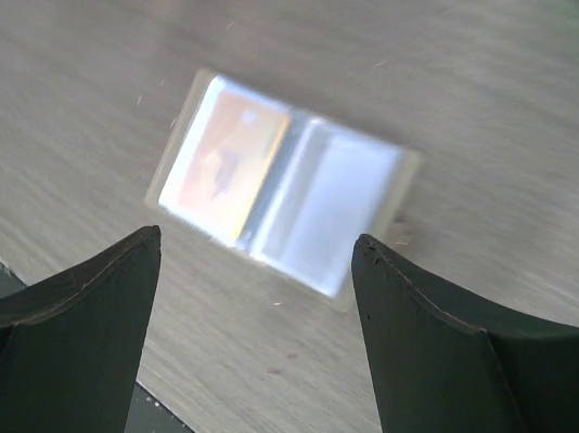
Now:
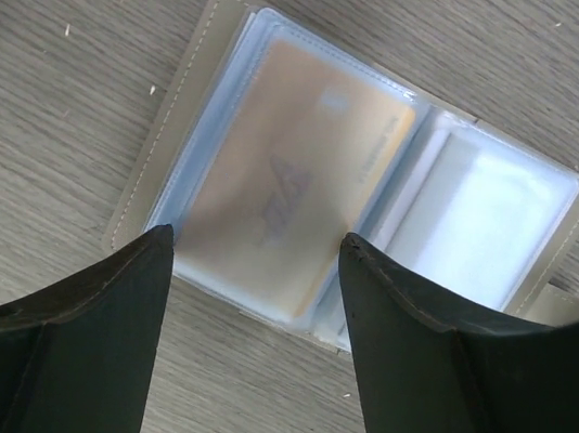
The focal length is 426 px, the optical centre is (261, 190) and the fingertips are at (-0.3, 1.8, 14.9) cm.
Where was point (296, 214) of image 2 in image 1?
[232, 179]
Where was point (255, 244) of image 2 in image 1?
[212, 197]
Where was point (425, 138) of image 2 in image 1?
[300, 131]
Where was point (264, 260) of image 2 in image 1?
[216, 205]
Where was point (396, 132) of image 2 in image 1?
[282, 130]
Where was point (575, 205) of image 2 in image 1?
[403, 165]
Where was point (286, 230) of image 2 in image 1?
[227, 188]
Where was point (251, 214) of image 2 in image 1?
[209, 181]
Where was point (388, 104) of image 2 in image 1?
[276, 115]
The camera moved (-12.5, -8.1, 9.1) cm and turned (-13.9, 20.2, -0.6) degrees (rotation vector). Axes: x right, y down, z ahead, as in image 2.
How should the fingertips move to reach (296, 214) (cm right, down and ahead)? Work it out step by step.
In image 1: (232, 179)
Lens distortion: small
With the camera's turn undone = (232, 179) rotated by (13.9, -20.2, 0.6) degrees = (66, 64)
Disparity in x = 66 - 296 = -230 px
Pixels from centre = 66 - 261 = -195 px
Depth = (focal length · move right - pixels from centre · move ahead) / disparity = (426 · (-12.5) - (-195) · 9.1) / (-230) = (-5325 - (-1774.5)) / (-230) = -3550.5 / (-230) = 15.4 cm
Right of the camera = (x - centre x) · depth / focal length = (296 - 261) · 15.4 / 426 = 1.3 cm
Down from the camera = (y - centre y) · depth / focal length = (214 - 190) · 15.4 / 426 = 0.9 cm
From the fingertips = (right, down, depth) - fingertips = (1.3, 0.9, 15.4) - (-0.3, 1.8, 14.9) = (1.6, -0.9, 0.5) cm
Between the fingers? maybe
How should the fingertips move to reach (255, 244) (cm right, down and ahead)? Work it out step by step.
In image 1: (212, 197)
Lens distortion: small
With the camera's turn undone = (212, 197) rotated by (13.9, -20.2, 0.6) degrees = (42, 84)
Disparity in x = 42 - 255 = -213 px
Pixels from centre = 42 - 261 = -219 px
Depth = (focal length · move right - pixels from centre · move ahead) / disparity = (426 · (-12.5) - (-219) · 9.1) / (-213) = (-5325 - (-1992.9)) / (-213) = -3332.1 / (-213) = 15.6 cm
Right of the camera = (x - centre x) · depth / focal length = (255 - 261) · 15.6 / 426 = -0.2 cm
Down from the camera = (y - centre y) · depth / focal length = (244 - 190) · 15.6 / 426 = 2.0 cm
From the fingertips = (right, down, depth) - fingertips = (-0.2, 2.0, 15.6) - (-0.3, 1.8, 14.9) = (0.1, 0.2, 0.7) cm
Between the fingers? yes
